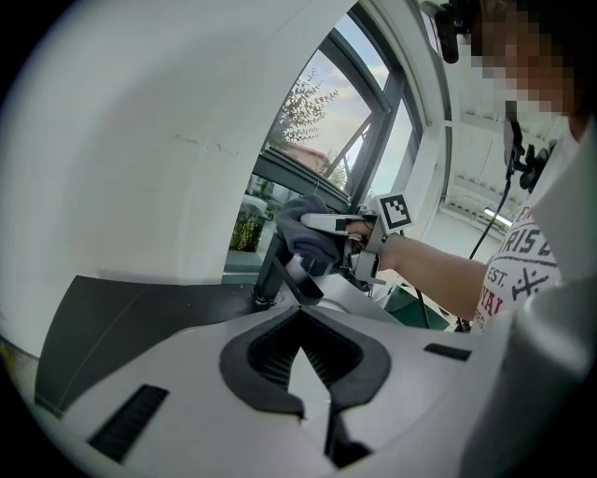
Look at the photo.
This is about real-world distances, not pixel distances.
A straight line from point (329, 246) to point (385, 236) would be 0.095 m long.
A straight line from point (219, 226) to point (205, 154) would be 0.138 m long.
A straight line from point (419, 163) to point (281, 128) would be 1.681 m long.
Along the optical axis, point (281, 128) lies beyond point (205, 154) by 0.346 m.
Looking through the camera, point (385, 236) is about 0.202 m away.
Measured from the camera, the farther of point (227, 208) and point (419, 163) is point (419, 163).
